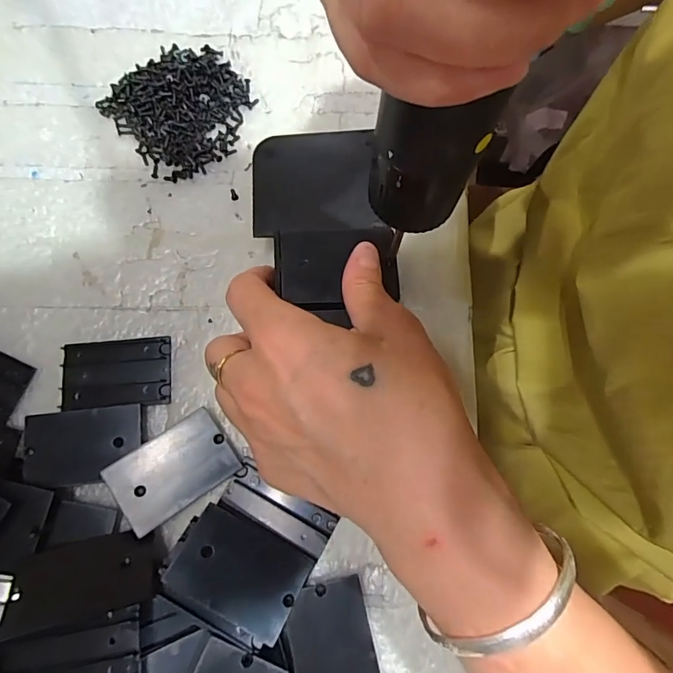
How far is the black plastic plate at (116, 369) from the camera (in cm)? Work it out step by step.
Endpoints: (61, 379), (171, 371)
Physical size: about 5.7 cm
Size in the image = sqrt((171 - 61)^2 + (379 - 371)^2) = 110 px
Focal length: about 440 px
Depth = focal length * physical size / size in the image = 440 * 5.7 / 110 = 22.8 cm
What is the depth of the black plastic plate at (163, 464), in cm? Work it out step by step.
Endpoints: (118, 506), (226, 436)
Physical size: about 6.2 cm
Size in the image = sqrt((226 - 118)^2 + (506 - 436)^2) = 129 px
Depth = focal length * physical size / size in the image = 440 * 6.2 / 129 = 21.1 cm
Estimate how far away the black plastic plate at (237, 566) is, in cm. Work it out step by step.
Endpoints: (182, 542), (290, 609)
Physical size: about 5.7 cm
Size in the image = sqrt((290 - 182)^2 + (609 - 542)^2) = 127 px
Depth = focal length * physical size / size in the image = 440 * 5.7 / 127 = 19.7 cm
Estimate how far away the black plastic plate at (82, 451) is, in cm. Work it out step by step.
Endpoints: (23, 453), (141, 441)
Physical size: about 5.8 cm
Size in the image = sqrt((141 - 23)^2 + (453 - 441)^2) = 119 px
Depth = focal length * physical size / size in the image = 440 * 5.8 / 119 = 21.4 cm
